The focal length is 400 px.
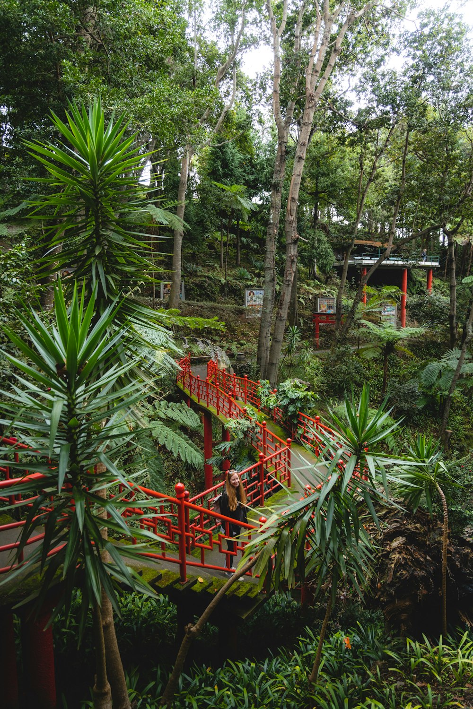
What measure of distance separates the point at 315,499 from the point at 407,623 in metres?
2.63

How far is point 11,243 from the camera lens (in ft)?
31.9

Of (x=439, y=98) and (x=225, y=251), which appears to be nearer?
(x=439, y=98)

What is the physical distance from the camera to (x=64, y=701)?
12.5ft

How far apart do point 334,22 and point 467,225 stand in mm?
10654

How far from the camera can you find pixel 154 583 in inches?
179

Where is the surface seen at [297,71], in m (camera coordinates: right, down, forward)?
(1.72, -8.00, 11.27)

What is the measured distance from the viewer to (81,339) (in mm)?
2082

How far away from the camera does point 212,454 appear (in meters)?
11.4

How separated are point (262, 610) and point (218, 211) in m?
21.9

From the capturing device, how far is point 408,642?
405 centimetres

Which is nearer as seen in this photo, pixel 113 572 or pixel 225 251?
pixel 113 572

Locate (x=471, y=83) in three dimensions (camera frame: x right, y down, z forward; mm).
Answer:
(7164, -8244, 12141)

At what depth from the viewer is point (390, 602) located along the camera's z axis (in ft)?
14.2

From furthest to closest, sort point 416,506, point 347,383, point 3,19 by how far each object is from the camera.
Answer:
point 347,383, point 3,19, point 416,506

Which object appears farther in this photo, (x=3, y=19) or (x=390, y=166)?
(x=390, y=166)

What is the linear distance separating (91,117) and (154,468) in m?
6.26

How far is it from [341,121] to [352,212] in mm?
11617

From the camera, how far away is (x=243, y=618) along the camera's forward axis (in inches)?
170

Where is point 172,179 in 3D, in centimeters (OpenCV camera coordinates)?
(-345, -948, 2162)

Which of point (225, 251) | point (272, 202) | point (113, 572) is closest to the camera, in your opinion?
point (113, 572)

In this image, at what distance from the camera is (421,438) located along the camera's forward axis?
14.9 feet

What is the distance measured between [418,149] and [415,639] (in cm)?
1537
